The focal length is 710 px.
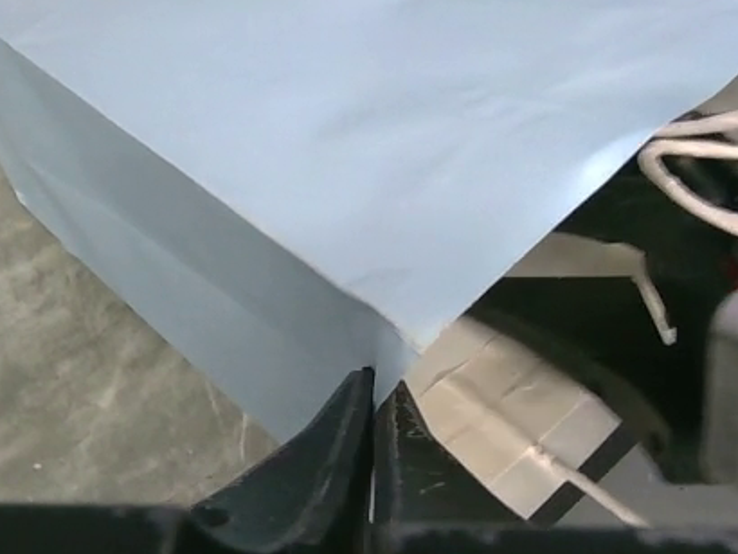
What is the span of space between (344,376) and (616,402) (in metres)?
0.099

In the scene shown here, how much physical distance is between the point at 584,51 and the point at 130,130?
4.68 inches

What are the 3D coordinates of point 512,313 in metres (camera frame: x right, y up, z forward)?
(0.050, -0.013, 0.242)

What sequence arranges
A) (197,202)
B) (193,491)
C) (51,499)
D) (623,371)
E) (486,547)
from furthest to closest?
(193,491)
(51,499)
(623,371)
(197,202)
(486,547)

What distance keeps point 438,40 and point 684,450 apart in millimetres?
129

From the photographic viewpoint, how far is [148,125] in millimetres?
177

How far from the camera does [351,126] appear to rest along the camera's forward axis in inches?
6.67

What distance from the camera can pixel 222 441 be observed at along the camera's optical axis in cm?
37.3

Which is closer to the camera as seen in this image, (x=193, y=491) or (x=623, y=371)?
(x=623, y=371)

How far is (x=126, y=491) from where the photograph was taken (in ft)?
1.139

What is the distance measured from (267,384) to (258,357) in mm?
10

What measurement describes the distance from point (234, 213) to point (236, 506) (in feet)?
0.277

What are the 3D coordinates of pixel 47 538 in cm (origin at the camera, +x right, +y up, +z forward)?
(-1.5, -1.2, 3.3)

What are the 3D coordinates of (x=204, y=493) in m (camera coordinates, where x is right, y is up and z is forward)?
(-0.085, -0.113, 0.365)

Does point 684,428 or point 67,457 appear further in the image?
point 67,457

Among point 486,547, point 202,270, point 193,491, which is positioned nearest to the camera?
point 486,547

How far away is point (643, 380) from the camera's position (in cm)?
19.9

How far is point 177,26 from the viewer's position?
21.3cm

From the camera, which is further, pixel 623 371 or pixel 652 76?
pixel 623 371

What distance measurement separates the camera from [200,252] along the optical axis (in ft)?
0.586

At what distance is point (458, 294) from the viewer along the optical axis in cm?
12.8

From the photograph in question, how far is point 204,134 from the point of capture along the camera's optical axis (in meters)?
0.173

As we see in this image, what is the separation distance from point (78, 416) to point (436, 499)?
302 mm
